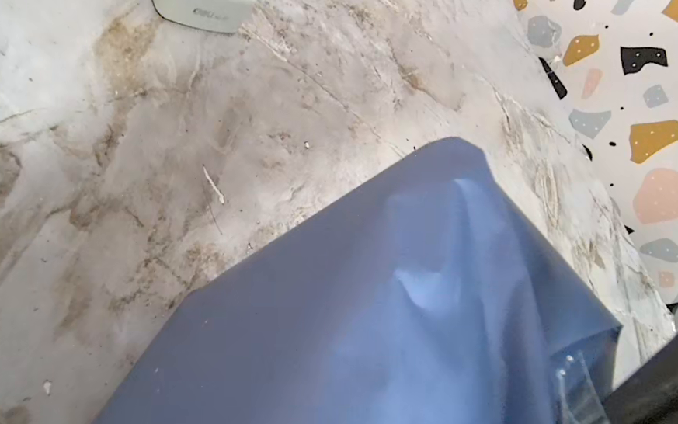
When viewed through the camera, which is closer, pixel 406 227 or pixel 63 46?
pixel 406 227

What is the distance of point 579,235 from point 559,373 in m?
0.431

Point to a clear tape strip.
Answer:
(576, 411)

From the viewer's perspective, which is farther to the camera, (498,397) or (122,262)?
(122,262)

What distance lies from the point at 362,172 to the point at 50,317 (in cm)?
20.1

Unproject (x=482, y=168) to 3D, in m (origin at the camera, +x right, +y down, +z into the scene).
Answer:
(0.034, -0.010, 0.134)

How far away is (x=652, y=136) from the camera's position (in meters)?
0.648

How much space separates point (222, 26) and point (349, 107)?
9.8 cm

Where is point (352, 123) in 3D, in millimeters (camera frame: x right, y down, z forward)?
(6, -51, 336)

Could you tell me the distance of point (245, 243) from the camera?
24.5 cm

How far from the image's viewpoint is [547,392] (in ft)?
0.383

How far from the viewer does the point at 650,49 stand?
24.72 inches

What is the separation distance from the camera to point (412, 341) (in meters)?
0.101

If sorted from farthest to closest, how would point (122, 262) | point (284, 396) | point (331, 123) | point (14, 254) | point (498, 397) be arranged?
point (331, 123) → point (122, 262) → point (14, 254) → point (498, 397) → point (284, 396)

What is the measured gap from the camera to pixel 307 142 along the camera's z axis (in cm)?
30.0

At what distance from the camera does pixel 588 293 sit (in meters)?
0.148

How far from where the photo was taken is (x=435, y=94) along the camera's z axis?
0.424 m

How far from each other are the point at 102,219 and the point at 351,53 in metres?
0.219
